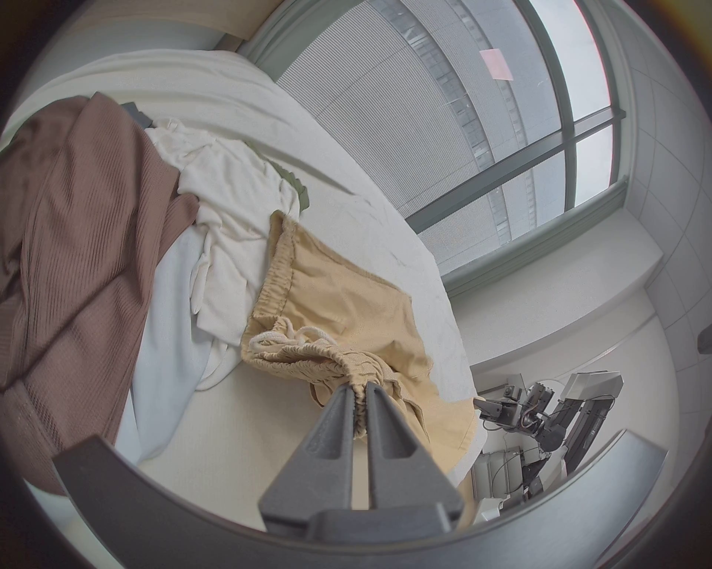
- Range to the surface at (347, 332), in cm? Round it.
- 26 cm or so.
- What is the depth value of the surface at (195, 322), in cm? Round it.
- Roughly 13 cm from the viewpoint.
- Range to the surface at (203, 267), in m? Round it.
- It's 0.14 m away.
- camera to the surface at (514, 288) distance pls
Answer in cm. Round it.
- I'd say 166 cm.
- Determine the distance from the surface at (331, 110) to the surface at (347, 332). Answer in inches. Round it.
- Roughly 51 in.
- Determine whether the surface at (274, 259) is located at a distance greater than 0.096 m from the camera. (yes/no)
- yes
